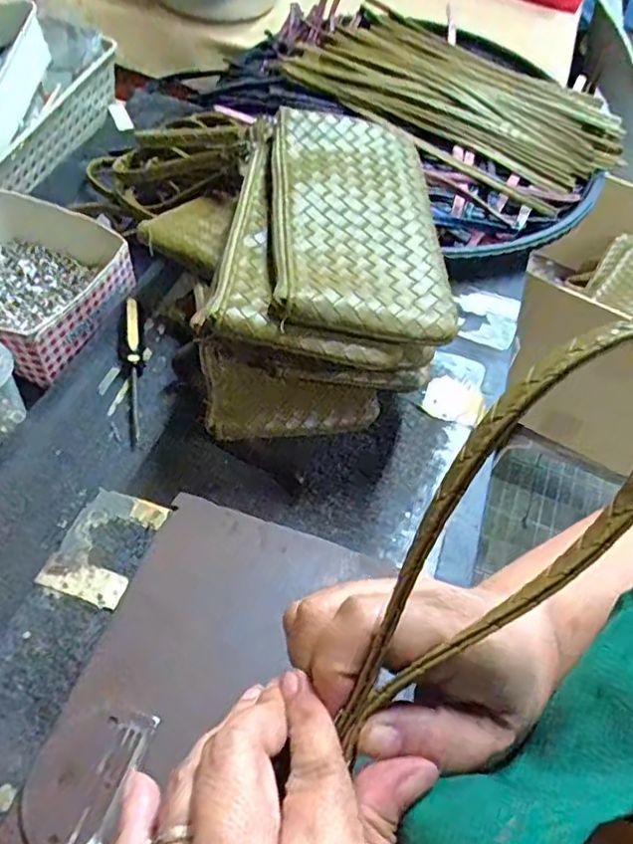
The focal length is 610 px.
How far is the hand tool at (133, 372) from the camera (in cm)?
45.5
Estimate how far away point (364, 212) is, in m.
0.381
